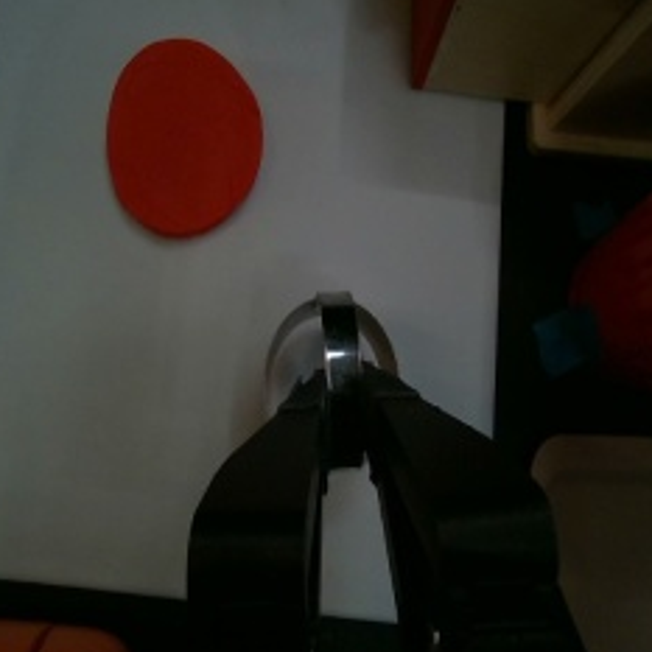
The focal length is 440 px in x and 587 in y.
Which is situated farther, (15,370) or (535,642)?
(15,370)

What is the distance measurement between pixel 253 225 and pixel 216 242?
0.065 ft

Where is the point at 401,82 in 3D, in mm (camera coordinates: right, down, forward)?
(42, -102, 247)

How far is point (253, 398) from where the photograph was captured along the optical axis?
0.723ft

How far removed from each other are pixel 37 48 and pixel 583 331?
310mm

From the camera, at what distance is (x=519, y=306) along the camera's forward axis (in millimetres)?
241

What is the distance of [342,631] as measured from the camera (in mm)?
212

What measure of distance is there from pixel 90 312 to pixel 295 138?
124mm

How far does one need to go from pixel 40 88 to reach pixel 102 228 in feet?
0.213

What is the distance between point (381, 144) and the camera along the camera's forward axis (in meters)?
0.242

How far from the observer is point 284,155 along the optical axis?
234 mm

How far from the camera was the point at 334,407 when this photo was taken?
0.125 meters

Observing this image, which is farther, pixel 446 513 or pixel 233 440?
pixel 233 440

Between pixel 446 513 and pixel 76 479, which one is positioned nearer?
pixel 446 513

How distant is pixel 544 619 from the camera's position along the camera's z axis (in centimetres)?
6.8

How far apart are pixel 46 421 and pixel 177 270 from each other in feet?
0.273

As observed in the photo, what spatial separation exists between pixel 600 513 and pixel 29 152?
1.085 ft

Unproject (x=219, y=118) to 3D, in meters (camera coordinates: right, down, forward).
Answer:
(-0.055, -0.080, 0.225)

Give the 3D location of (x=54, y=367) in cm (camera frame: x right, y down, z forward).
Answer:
(-13.3, 1.5, 21.1)

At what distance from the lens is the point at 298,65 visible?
24.0cm

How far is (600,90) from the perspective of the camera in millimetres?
220
